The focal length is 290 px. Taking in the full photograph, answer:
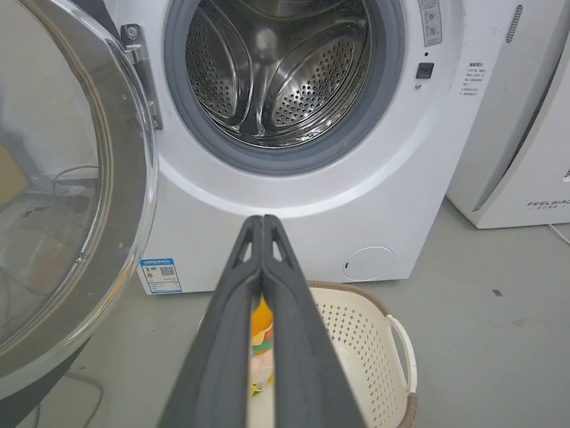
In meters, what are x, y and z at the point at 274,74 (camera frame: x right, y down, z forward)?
(-0.030, -0.367, 0.749)

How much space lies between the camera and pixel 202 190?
19.86 inches

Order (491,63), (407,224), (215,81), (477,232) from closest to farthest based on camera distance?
(491,63) → (407,224) → (215,81) → (477,232)

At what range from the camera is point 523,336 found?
61.9 centimetres

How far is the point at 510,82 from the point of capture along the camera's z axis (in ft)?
2.31

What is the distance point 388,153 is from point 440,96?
114mm

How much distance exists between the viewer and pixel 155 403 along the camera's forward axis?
1.618 ft

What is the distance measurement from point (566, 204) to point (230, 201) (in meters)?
0.96

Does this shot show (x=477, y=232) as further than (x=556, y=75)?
Yes

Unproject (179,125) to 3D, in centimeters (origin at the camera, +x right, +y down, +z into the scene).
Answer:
(-16.6, -13.7, 43.5)

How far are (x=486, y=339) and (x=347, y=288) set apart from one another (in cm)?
34.9

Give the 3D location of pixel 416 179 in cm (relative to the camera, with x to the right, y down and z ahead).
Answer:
(23.1, -6.1, 52.4)

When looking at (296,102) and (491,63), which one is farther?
(296,102)

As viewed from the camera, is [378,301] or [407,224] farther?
[407,224]

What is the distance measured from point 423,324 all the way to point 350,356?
0.19 meters

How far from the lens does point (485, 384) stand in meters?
0.54

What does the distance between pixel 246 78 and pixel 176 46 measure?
0.40 meters

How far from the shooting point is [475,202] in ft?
2.87

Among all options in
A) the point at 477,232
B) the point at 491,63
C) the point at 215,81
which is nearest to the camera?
the point at 491,63

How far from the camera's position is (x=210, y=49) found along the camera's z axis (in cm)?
68.0

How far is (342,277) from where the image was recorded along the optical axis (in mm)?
667

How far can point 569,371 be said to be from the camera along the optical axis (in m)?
0.56

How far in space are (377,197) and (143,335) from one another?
0.55 meters
